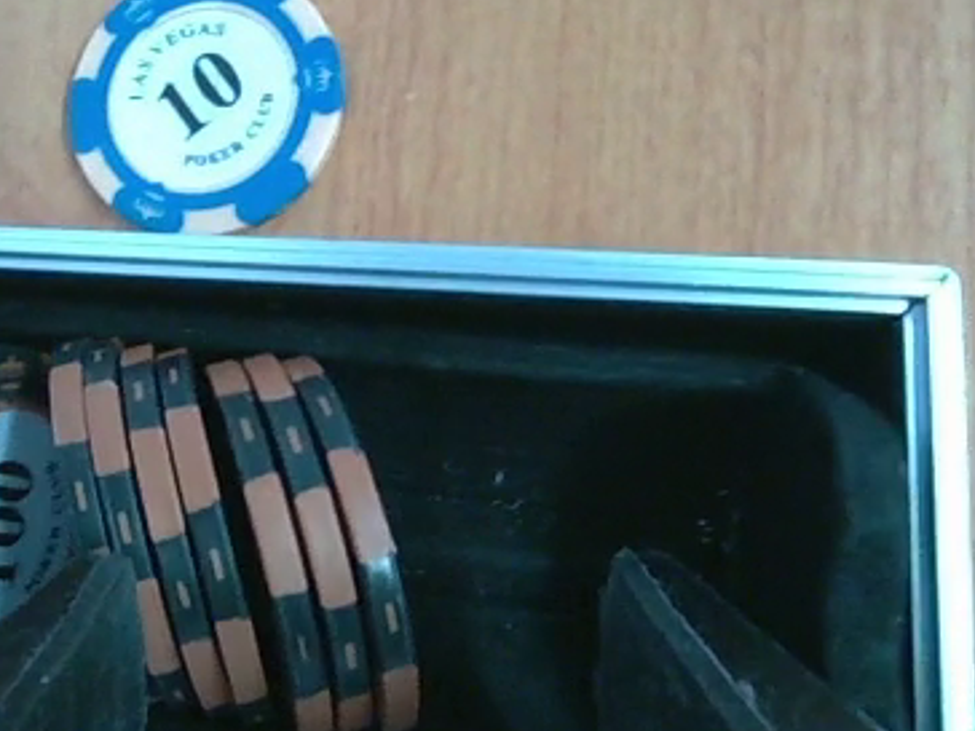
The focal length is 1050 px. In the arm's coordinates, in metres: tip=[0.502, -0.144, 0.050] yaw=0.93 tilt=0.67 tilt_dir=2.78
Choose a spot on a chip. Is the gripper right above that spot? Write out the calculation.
Chip: pixel (204, 113)
Spot straight below the gripper: (367, 622)
Error right in the picture ≈ -0.031 m
Error up in the picture ≈ 0.062 m
Picture right, in the arm's axes = (cos(yaw), sin(yaw)) = (cos(0.93), sin(0.93)) = (0.598, 0.802)
Picture up, in the arm's axes = (-sin(yaw), cos(yaw)) = (-0.802, 0.598)
Move = error right × picture right + error up × picture up = -0.031 × (0.598, 0.802) + 0.062 × (-0.802, 0.598) = (-0.068, 0.012) m
Goal = tip + move = (0.502, -0.144) + (-0.068, 0.012) = (0.434, -0.132) m
Distance to move = √((-0.068)² + 0.012²) = 0.069 m
Lined up (within 0.02 m)? 0.069 ≥ 0.02, so no
